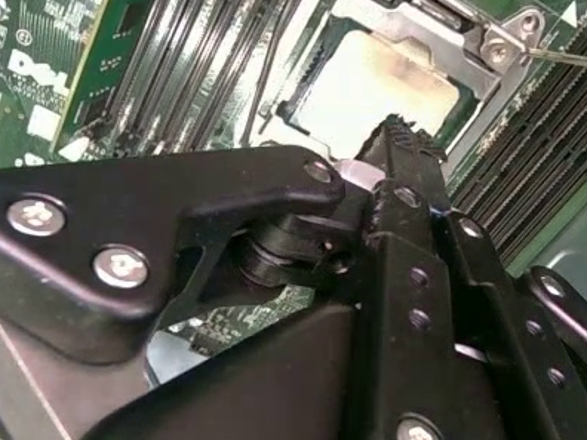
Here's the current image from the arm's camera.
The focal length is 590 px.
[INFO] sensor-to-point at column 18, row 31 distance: 19.7 cm.
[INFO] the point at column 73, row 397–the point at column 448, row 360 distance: 4.5 cm.
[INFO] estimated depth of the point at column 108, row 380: 7.1 cm.
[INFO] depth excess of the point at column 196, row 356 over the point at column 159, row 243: 21.1 cm.
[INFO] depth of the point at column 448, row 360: 7.7 cm.
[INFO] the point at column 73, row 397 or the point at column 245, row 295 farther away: The point at column 245, row 295.
